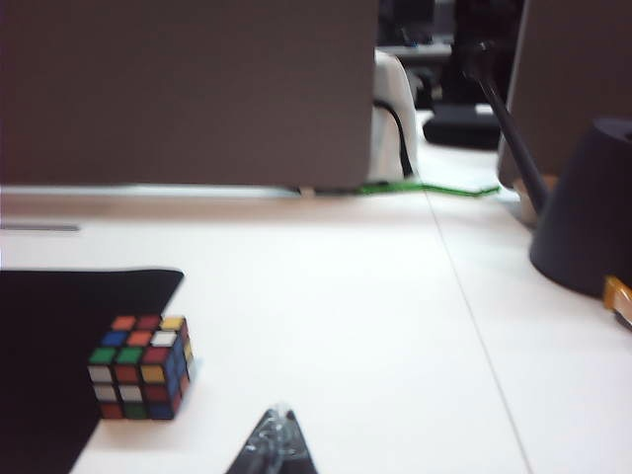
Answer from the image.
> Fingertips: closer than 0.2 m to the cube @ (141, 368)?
No
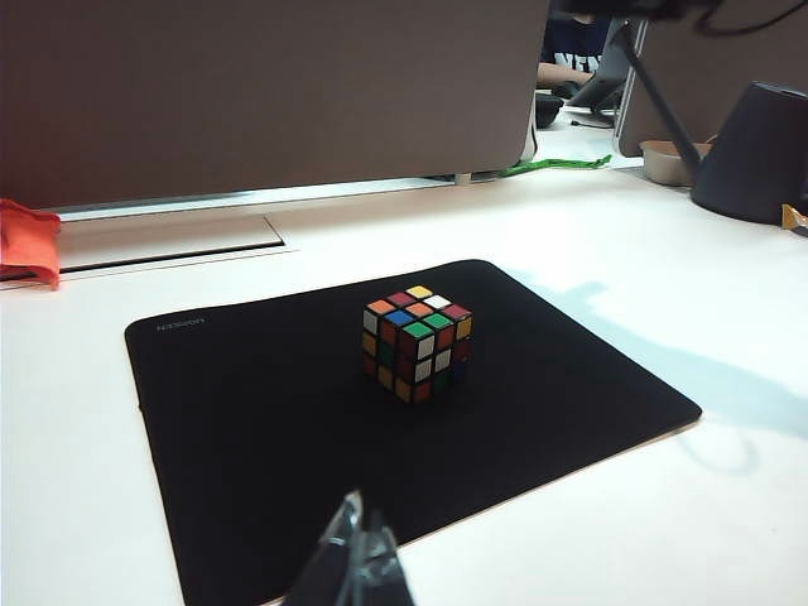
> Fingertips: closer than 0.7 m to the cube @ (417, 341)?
Yes
